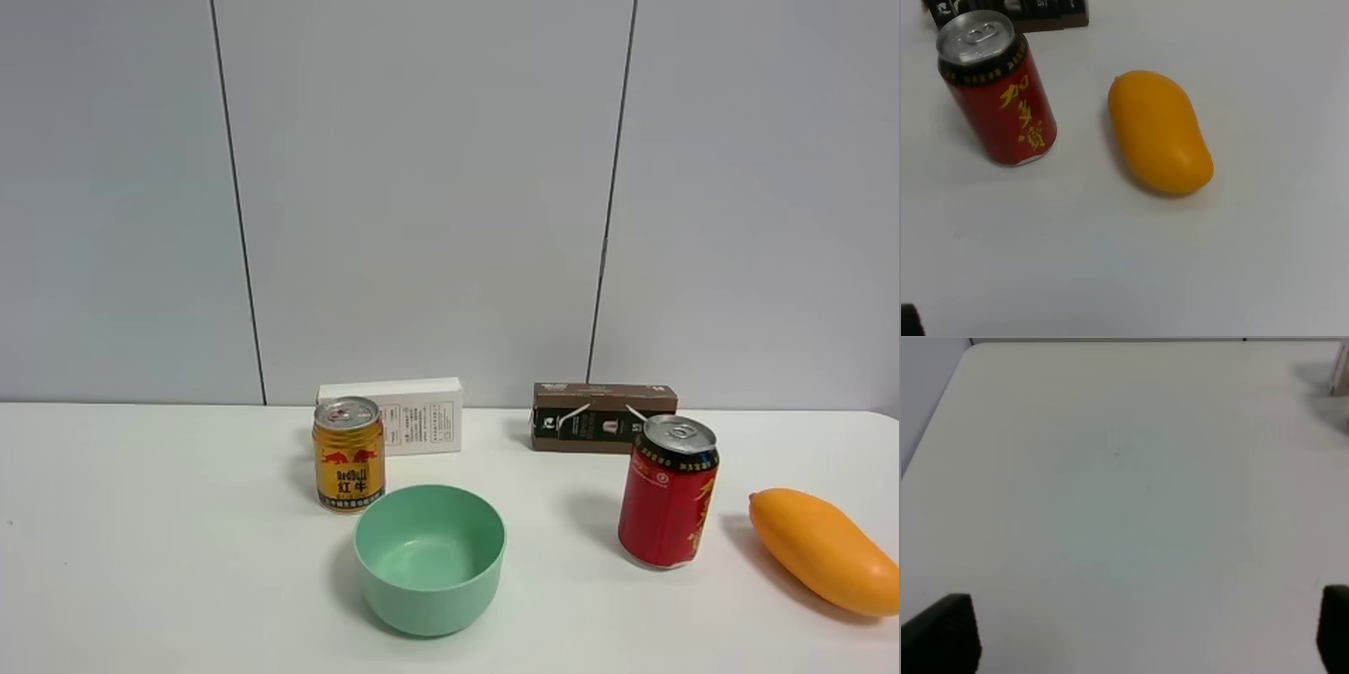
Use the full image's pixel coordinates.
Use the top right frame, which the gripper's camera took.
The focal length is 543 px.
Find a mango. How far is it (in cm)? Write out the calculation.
Pixel: (1160, 131)
Endpoints: (1120, 147), (1196, 119)
Apparent size = sqrt((1196 - 1120)^2 + (147 - 119)^2) = 81 px
True size: about 6.2 cm
Distance = focal length * true size / apparent size = 543 * 6.2 / 81 = 41.6 cm
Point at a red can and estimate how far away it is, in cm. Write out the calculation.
Pixel: (998, 86)
Endpoints: (967, 12), (1020, 163)
Apparent size = sqrt((1020 - 967)^2 + (163 - 12)^2) = 160 px
True size: about 11.9 cm
Distance = focal length * true size / apparent size = 543 * 11.9 / 160 = 40.4 cm
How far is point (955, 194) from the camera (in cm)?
43.2
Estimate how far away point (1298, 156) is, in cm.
44.4
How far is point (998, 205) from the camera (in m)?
0.424
